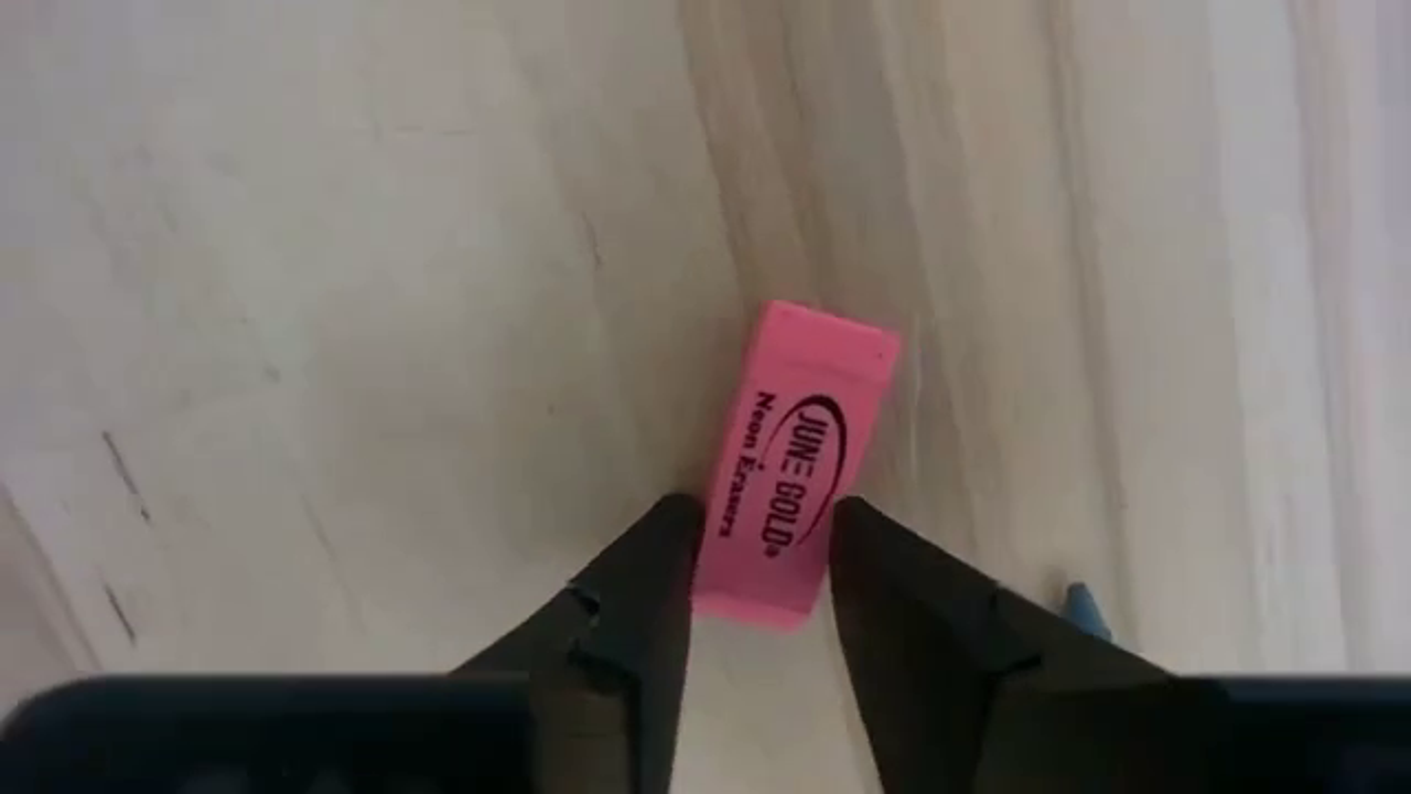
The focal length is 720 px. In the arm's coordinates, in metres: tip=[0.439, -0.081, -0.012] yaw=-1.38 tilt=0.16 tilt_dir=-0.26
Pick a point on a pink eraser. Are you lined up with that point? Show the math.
Pink eraser: at (794, 497)
Going straight down, the gripper lands at: (769, 525)
Error right in the picture ~ 0.000 m
Error up in the picture ~ 0.011 m
Picture right, in the arm's axes = (cos(yaw), sin(yaw)) = (cos(-1.38), sin(-1.38)) = (0.190, -0.982)
Picture up, in the arm's axes = (-sin(yaw), cos(yaw)) = (0.982, 0.190)
Move = error right * picture right + error up * picture up = 0.000 * (0.190, -0.982) + 0.011 * (0.982, 0.190) = (0.011, 0.002) m
New position = tip + move = (0.439, -0.081) + (0.011, 0.002) = (0.450, -0.079) m
Distance to move = sqrt(0.011**2 + 0.002**2) = 0.011 m
Lined up (within 0.02 m)? 0.011 < 0.02, so yes
